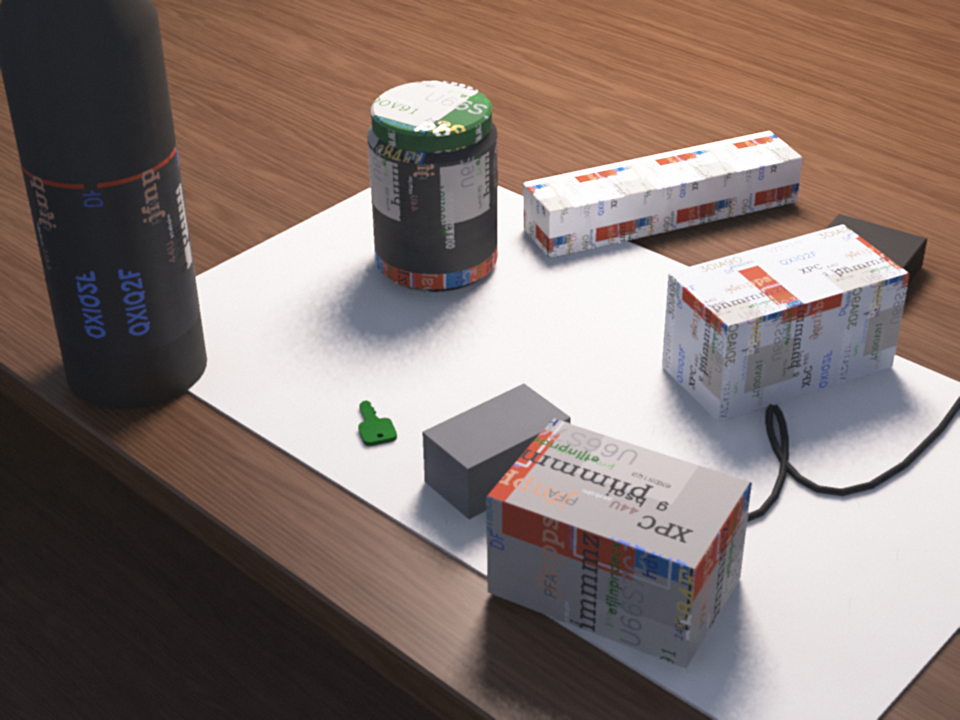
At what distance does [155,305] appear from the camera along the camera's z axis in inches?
34.74

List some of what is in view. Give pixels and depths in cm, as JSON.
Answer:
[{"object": "key", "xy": [375, 427], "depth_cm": 89.1}, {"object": "jar", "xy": [434, 185], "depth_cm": 96.4}]

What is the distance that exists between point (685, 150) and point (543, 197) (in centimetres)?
12.6

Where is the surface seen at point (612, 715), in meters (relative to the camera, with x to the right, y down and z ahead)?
(0.063, 0.170, 0.716)

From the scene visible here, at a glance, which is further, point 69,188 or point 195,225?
point 195,225

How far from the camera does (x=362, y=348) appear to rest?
965 millimetres

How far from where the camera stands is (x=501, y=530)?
750 mm

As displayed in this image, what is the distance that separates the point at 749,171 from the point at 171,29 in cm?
60.1

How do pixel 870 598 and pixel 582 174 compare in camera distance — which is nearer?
pixel 870 598

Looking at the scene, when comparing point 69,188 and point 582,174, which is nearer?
point 69,188

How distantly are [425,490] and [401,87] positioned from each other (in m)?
0.299

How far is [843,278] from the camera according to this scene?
2.940 ft

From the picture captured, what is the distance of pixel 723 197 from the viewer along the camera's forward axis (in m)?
1.082

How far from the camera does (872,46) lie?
134.5 cm

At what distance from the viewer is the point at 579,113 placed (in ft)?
4.075

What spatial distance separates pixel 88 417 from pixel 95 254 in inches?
4.50

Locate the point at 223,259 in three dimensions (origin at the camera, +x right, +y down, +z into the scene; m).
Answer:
(-0.181, -0.071, 1.060)

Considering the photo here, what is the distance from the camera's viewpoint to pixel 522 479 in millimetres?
753
